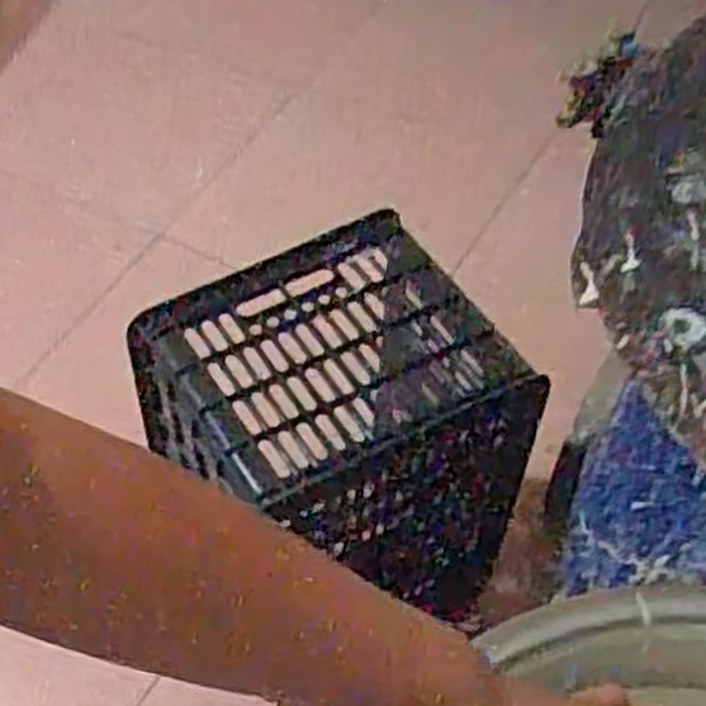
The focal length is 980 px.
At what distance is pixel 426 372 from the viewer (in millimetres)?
882

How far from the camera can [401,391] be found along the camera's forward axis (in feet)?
2.915

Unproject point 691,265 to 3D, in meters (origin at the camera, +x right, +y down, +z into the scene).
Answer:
(0.188, -0.046, 0.618)

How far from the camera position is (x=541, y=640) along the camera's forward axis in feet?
1.798

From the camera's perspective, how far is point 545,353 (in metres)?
1.180

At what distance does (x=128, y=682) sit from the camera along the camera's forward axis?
109.8 cm

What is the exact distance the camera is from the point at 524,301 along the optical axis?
1129 mm

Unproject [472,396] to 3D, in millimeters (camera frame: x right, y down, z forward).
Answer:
(101, 43, 916)

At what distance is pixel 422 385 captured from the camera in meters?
0.892

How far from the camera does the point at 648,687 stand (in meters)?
0.581

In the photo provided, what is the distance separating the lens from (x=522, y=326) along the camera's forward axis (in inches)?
45.31
